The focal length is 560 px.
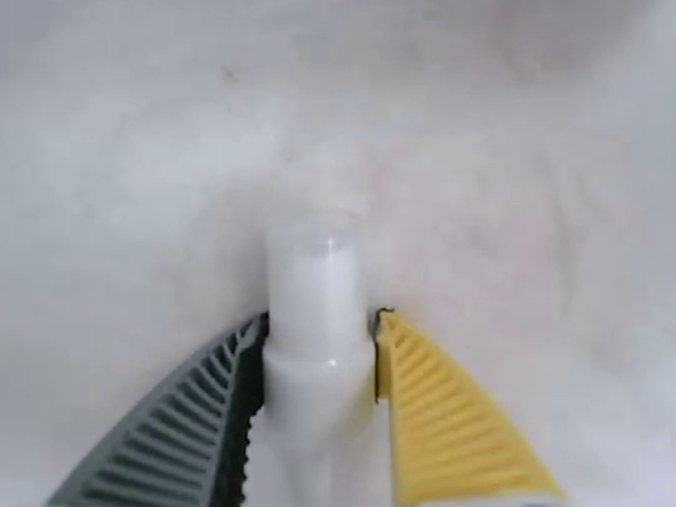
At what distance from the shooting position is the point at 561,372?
13.4 cm

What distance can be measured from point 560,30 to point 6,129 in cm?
11.6

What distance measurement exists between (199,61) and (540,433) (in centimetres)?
11.5

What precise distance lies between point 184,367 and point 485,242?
0.228 feet

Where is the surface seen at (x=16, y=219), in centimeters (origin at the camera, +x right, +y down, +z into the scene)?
(-6.9, -0.7, 12.2)

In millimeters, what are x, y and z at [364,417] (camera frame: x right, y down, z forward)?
(5, 33, 116)

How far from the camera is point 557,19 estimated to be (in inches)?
4.51

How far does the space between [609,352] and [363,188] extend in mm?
69

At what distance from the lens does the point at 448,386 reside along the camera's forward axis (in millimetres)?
104

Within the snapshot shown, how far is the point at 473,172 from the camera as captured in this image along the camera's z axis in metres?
0.123

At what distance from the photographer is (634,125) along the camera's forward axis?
0.120 meters

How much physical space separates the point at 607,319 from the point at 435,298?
40 millimetres

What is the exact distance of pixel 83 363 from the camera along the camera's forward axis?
12.8 cm

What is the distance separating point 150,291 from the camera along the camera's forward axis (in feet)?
0.416

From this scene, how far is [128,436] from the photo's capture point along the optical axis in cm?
9.1

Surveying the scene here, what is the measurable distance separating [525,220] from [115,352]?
0.096 m

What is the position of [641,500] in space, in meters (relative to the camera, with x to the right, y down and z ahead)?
(0.075, 0.061, 0.142)

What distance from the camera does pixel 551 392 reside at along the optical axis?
0.441ft
